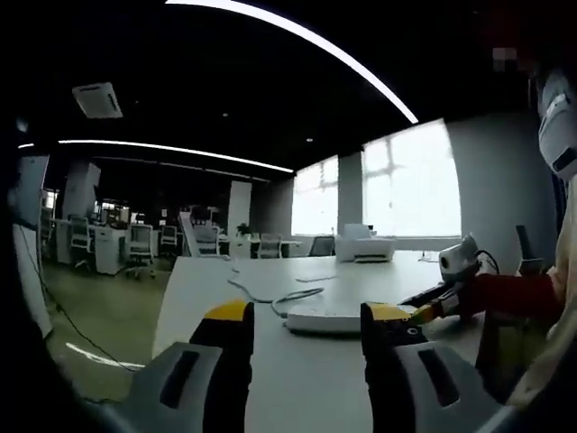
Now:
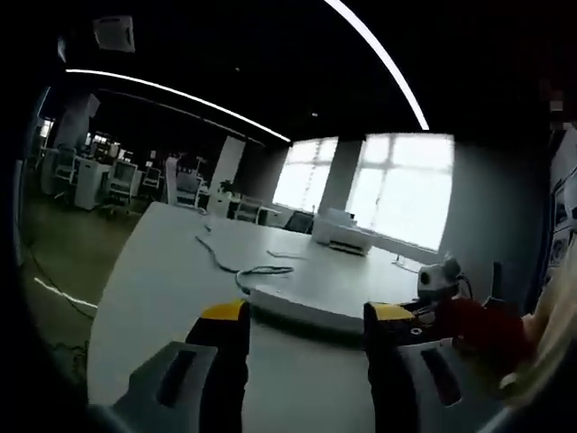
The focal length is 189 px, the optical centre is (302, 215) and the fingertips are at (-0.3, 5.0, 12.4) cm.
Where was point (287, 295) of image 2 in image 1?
[321, 312]
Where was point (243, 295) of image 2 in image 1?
[281, 319]
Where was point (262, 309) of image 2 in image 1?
[299, 330]
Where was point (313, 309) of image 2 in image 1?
[344, 319]
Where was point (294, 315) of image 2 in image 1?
[328, 328]
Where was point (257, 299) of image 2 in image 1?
[294, 322]
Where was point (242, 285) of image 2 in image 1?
[279, 312]
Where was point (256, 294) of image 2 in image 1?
[293, 318]
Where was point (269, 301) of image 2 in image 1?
[305, 321]
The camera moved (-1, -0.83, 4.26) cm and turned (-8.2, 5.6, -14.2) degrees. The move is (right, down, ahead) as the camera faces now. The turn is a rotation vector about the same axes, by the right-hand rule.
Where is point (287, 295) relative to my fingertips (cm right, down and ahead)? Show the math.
In image 1: (321, 312)
Lens distortion: too large to triangulate
Estimated depth ~ 26.4 cm
Right of the camera ~ -2.2 cm
Down from the camera ~ 11.9 cm
From the fingertips = (right, down, depth) - fingertips = (-2.2, 11.9, 26.4) - (-0.3, 5.0, 12.4) = (-1.9, 6.9, 14.0) cm
Is that point where the fingertips would close? no
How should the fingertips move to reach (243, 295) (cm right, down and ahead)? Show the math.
In image 1: (281, 319)
Lens distortion: too large to triangulate
Estimated depth ~ 30.0 cm
Right of the camera ~ -10.3 cm
Down from the camera ~ 13.9 cm
From the fingertips = (right, down, depth) - fingertips = (-10.3, 13.9, 30.0) - (-0.3, 5.0, 12.4) = (-10.0, 8.9, 17.6) cm
Is that point where the fingertips would close? no
